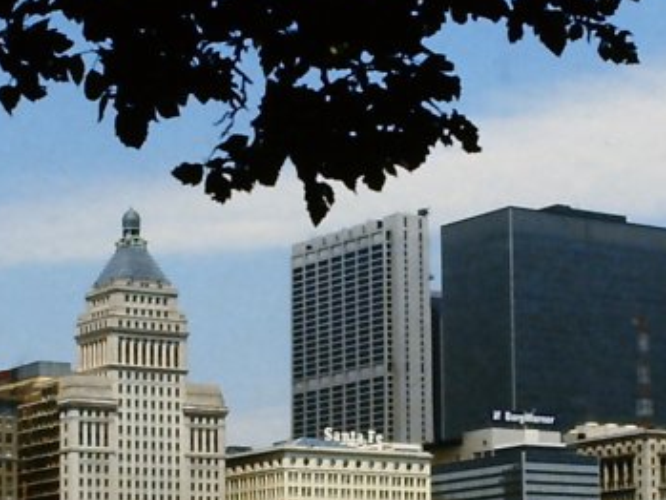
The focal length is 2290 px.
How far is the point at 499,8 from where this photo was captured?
1039 centimetres

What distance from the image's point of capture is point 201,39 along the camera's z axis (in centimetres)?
1073

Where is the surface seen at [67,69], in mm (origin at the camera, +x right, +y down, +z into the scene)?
(-1258, -855, 10863)

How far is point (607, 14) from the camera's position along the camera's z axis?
34.9 feet

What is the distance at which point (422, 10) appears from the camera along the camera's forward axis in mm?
10427

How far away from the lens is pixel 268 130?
10.8 meters

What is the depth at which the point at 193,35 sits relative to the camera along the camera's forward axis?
10699mm

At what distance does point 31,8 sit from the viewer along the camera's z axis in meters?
10.8

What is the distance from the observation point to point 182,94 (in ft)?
35.1

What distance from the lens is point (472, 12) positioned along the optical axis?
1035 cm
